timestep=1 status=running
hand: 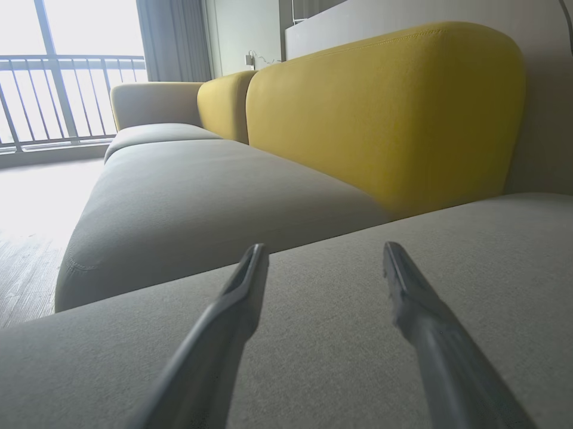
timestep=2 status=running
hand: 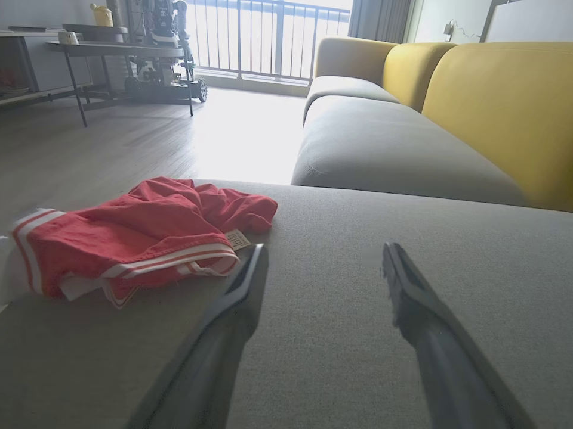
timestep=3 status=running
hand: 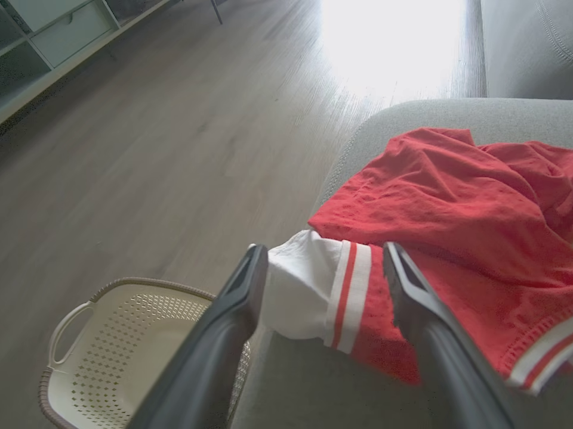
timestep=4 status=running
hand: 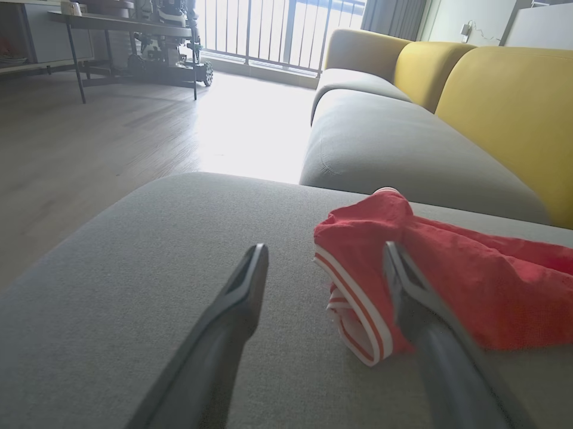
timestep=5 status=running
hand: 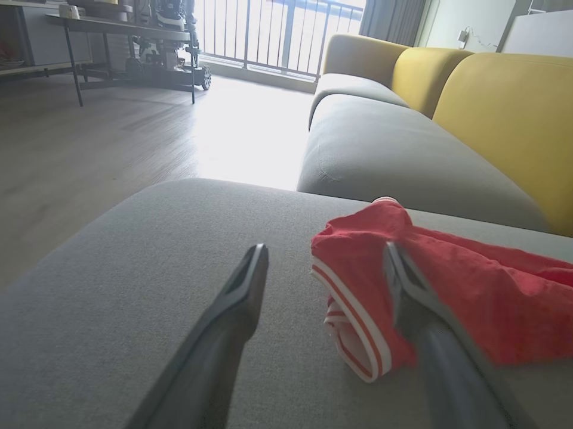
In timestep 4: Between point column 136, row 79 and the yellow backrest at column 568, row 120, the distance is 2.92m.
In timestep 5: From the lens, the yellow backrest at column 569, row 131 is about 0.62m away.
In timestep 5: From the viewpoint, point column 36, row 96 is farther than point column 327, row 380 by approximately 1.78m.
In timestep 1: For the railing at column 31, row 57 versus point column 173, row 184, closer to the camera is point column 173, row 184.
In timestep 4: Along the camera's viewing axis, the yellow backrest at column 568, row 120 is 0.62m out.
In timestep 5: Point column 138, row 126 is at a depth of 1.73m.
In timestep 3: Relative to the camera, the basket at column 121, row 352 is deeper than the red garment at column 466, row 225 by 0.47m.
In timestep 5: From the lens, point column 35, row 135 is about 1.46m away.
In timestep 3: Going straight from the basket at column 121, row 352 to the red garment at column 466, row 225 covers 0.70m.
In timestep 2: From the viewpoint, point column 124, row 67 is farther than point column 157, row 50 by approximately 0.70m.
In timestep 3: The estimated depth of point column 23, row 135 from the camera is 1.54m.
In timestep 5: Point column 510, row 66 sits 0.93m from the camera.
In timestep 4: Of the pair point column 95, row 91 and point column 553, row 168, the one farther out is point column 95, row 91.
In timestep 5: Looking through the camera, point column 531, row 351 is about 0.18m away.
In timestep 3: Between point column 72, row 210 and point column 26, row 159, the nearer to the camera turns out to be point column 72, row 210.
